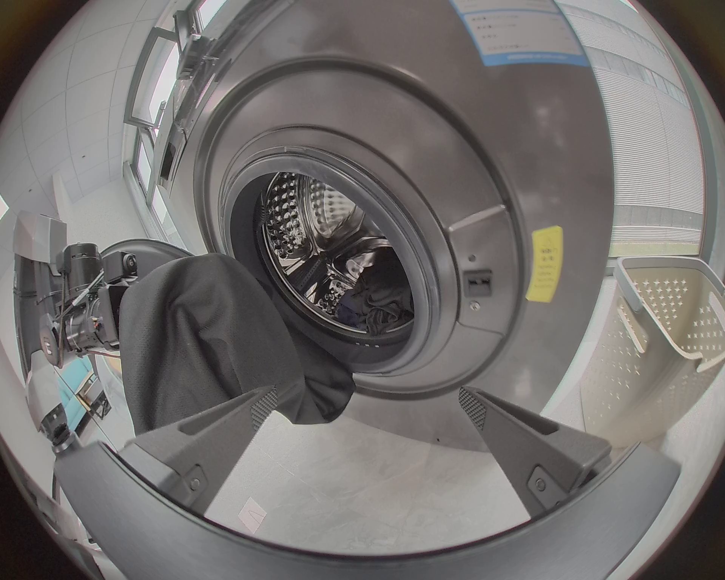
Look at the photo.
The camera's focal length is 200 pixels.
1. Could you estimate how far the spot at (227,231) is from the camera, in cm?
24 cm
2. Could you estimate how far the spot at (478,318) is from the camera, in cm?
15 cm
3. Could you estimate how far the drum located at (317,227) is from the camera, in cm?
54 cm
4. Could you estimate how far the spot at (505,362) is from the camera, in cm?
15 cm
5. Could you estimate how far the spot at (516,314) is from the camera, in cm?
13 cm
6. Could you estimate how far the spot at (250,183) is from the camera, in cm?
18 cm
